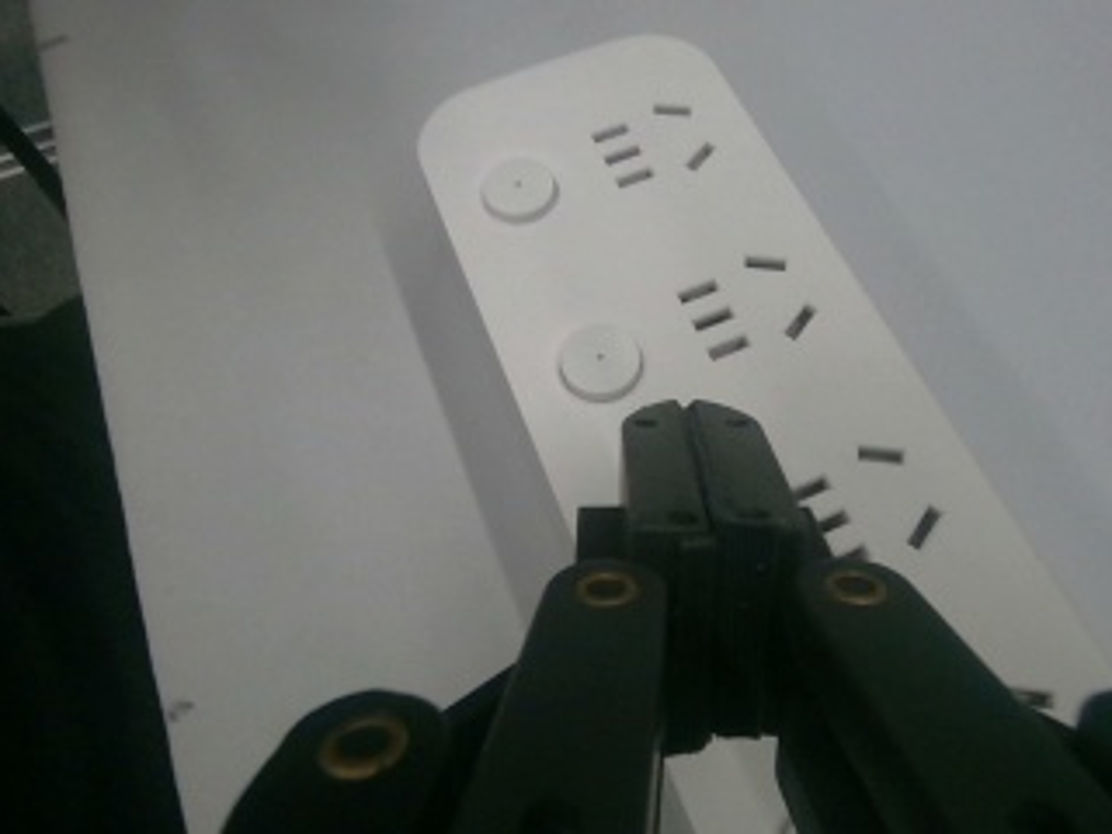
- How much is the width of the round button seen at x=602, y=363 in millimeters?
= 14
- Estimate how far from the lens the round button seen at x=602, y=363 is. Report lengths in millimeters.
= 134
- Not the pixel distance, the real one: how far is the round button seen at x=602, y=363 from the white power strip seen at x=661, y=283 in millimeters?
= 21
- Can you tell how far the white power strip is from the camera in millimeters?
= 142
